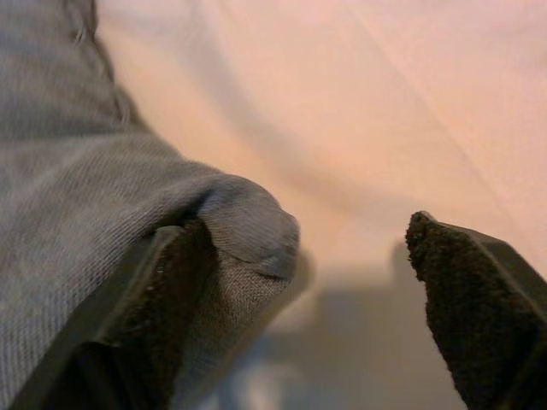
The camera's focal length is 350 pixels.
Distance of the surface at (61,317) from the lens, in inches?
2.9 in
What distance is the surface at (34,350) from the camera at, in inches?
2.8 in
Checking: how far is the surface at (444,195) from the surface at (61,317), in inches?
5.6 in
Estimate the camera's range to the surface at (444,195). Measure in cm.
14.9 cm
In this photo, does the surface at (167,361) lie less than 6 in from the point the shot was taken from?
yes
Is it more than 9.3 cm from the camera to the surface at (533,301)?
no
